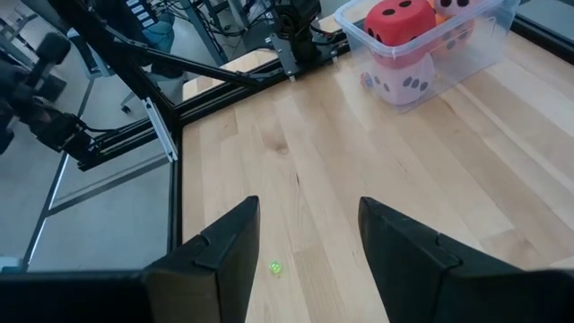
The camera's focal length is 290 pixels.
**What's the 3D distance the point at x=491, y=77 to the point at x=113, y=108 (cm)? A rough figure will do.**
293 centimeters

**dist the point at x=508, y=148 to the point at x=100, y=117 (cm)? A rough figure will do.**
305 centimeters

**The point at x=457, y=175 — depth (cm)? A rough figure will do.**
42 centimeters

